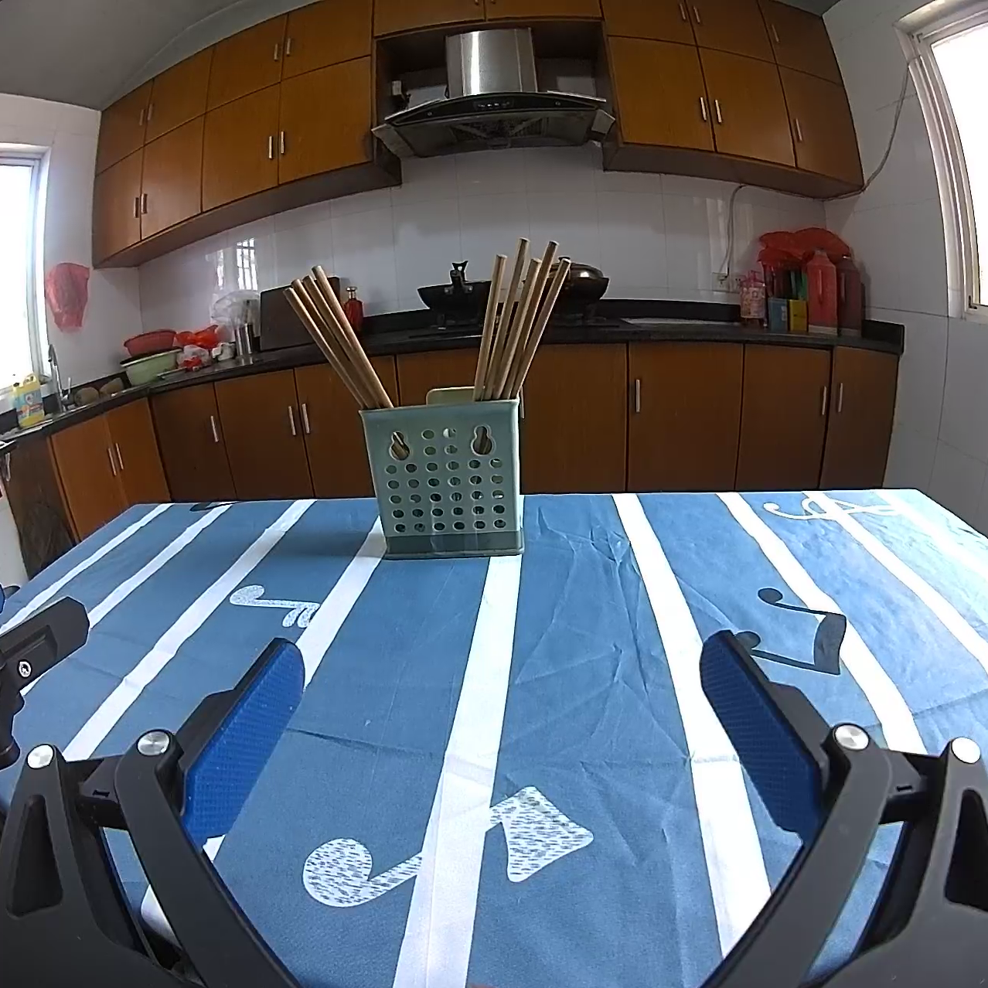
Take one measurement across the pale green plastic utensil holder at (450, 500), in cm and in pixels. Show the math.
True size ≈ 12.9 cm
Opposite edges: (372, 476), (518, 469)
Size in the image = √((518 - 372)² + (476 - 469)²) = 146 px
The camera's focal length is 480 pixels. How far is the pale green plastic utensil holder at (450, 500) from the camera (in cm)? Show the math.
Distance = focal length · true size / size in the image = 480 · 12.9 / 146 = 42.4 cm
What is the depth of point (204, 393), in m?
1.593
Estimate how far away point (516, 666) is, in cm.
30.1
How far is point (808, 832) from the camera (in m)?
0.051
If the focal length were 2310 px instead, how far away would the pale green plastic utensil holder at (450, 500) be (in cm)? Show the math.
Distance = focal length · true size / size in the image = 2310 · 12.9 / 146 = 204.1 cm
